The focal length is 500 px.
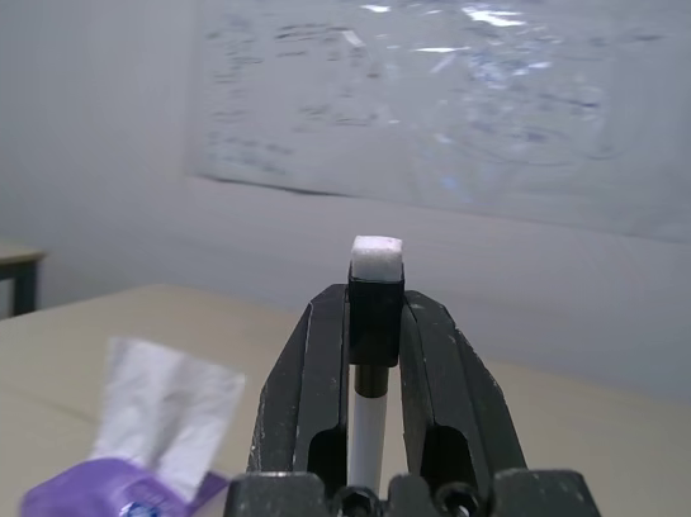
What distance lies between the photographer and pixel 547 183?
132.7 cm

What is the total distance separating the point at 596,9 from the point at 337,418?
145.5cm

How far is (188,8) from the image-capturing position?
61.05 inches

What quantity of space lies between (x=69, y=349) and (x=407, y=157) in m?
0.998

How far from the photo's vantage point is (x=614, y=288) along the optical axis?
130.4 cm

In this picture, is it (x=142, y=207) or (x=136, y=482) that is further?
(x=142, y=207)

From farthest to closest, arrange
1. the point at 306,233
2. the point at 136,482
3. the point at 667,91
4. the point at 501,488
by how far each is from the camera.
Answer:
the point at 306,233 > the point at 667,91 > the point at 136,482 > the point at 501,488

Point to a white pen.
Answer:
(367, 379)

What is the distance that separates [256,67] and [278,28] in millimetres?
130

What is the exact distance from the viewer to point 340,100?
1460 mm

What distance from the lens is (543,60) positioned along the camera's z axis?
4.242ft

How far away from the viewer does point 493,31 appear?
131.7cm

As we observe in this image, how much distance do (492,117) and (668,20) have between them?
16.95 inches

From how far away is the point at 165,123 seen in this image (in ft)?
5.359

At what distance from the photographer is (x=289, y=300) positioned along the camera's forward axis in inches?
61.86

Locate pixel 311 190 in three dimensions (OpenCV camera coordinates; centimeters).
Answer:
(-10.6, -20.5, 151.7)

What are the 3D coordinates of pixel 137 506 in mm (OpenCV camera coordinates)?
(-146, 174, 339)
